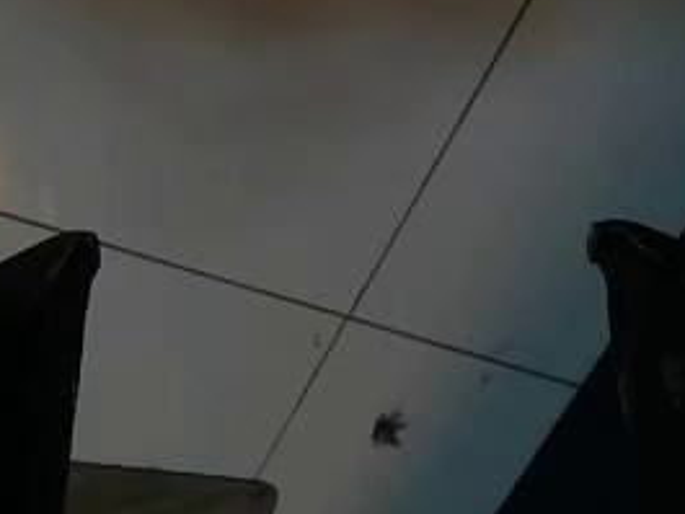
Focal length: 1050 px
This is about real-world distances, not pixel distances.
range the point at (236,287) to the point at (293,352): 8.2 cm
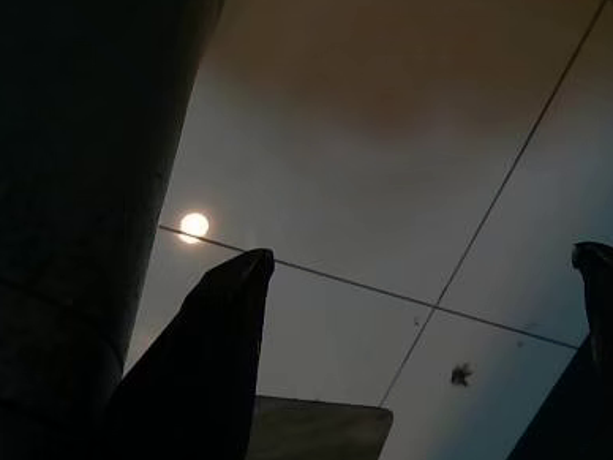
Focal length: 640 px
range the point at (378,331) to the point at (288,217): 20.7 cm
